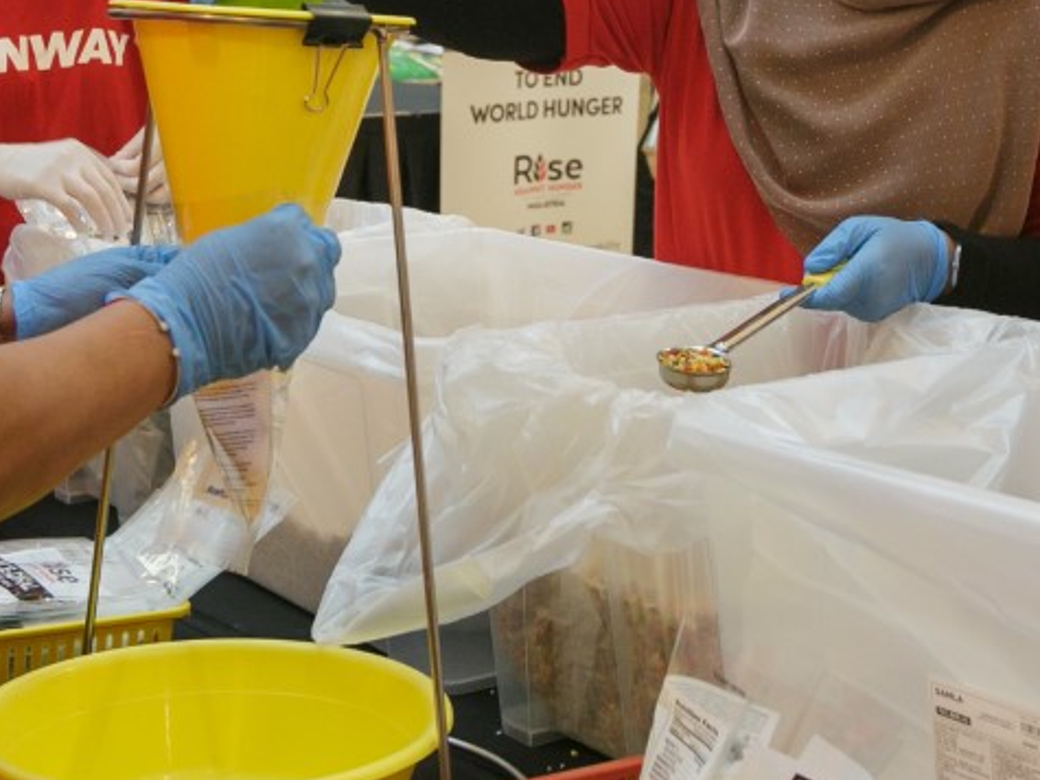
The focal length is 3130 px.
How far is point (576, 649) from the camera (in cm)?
213.1
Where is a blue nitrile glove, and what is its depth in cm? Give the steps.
Location: (244, 296)
Edges: (171, 338), (340, 239)
Size in the image = sqrt((340 - 171)^2 + (338 - 239)^2) = 196 px
Real size ≈ 11.3 cm
Depth = focal length * real size / size in the image = 3130 * 11.3 / 196 = 180.5 cm
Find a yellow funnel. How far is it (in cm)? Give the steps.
Location: (255, 101)
Edges: (160, 134), (412, 25)
Size in the image = sqrt((412 - 160)^2 + (134 - 25)^2) = 275 px
Real size ≈ 16.9 cm
Depth = focal length * real size / size in the image = 3130 * 16.9 / 275 = 192.4 cm
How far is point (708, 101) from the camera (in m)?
2.887
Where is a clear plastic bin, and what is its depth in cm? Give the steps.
Location: (371, 360)
Edges: (244, 566), (565, 244)
Size in the image = sqrt((565 - 244)^2 + (566 - 244)^2) = 455 px
Real size ≈ 35.5 cm
Depth = focal length * real size / size in the image = 3130 * 35.5 / 455 = 244.2 cm
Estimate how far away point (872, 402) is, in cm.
206.2
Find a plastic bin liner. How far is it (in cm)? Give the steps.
Location: (609, 430)
Edges: (336, 561), (1030, 325)
Size in the image = sqrt((1030 - 336)^2 + (561 - 325)^2) = 733 px
Real size ≈ 49.9 cm
Depth = focal length * real size / size in the image = 3130 * 49.9 / 733 = 213.1 cm
